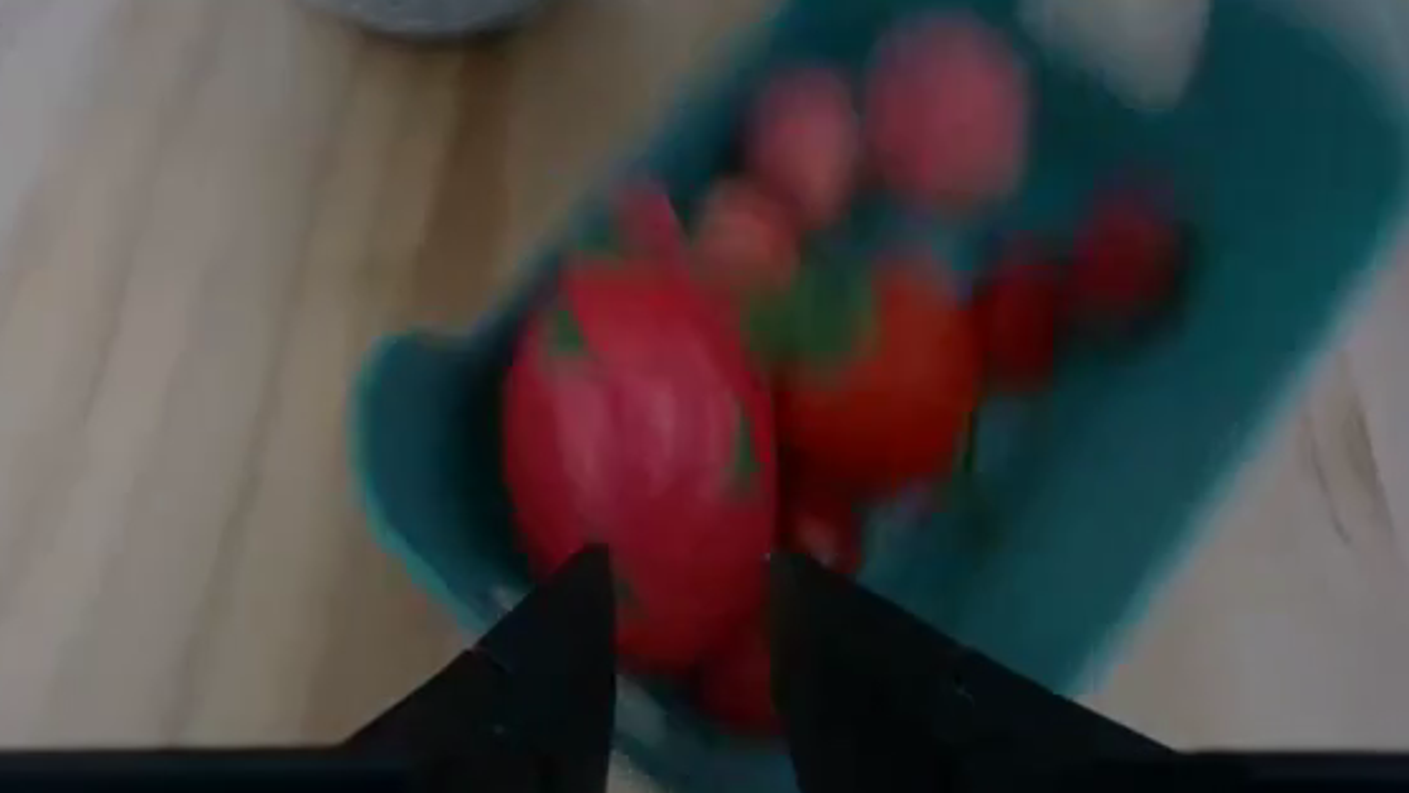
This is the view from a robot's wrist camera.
Question: If you could just squeeze the bigger red fruit at <640, 445> through an opening, would the red strawberry at <801, 152> make it through that same opening?
Answer: Yes.

Question: If both were equally far from the lens, would the bigger red fruit at <640, 445> block more of the view behind it than the red strawberry at <801, 152>?
Answer: Yes.

